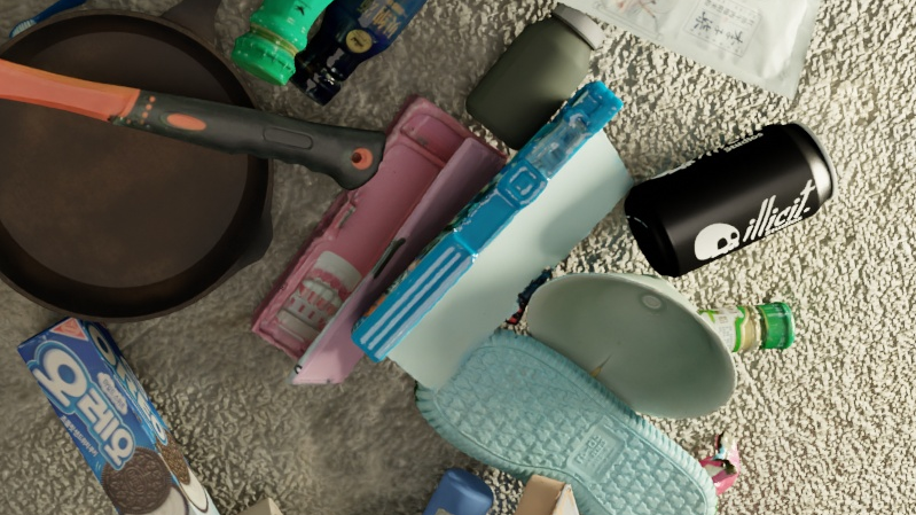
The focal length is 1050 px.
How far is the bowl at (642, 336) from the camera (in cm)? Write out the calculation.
Edge pixels: (555, 278), (726, 403)
Physical size ≈ 17.0 cm
Size in the image = √((726 - 555)² + (403 - 278)²) = 212 px
Distance from the camera = focal length · physical size / size in the image = 1050 · 17.0 / 212 = 84.2 cm
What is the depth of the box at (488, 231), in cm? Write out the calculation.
Edge pixels: (621, 101), (373, 360)
Physical size ≈ 26.8 cm
Size in the image = √((621 - 373)² + (360 - 101)²) = 359 px
Distance from the camera = focal length · physical size / size in the image = 1050 · 26.8 / 359 = 78.4 cm
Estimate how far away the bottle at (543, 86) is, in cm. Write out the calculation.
Edge pixels: (588, 15), (488, 130)
Physical size ≈ 11.4 cm
Size in the image = √((588 - 488)² + (130 - 15)²) = 152 px
Distance from the camera = focal length · physical size / size in the image = 1050 · 11.4 / 152 = 78.8 cm
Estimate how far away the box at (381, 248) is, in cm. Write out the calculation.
Edge pixels: (470, 131), (290, 379)
Physical size ≈ 23.4 cm
Size in the image = √((470 - 290)² + (379 - 131)²) = 306 px
Distance from the camera = focal length · physical size / size in the image = 1050 · 23.4 / 306 = 80.3 cm
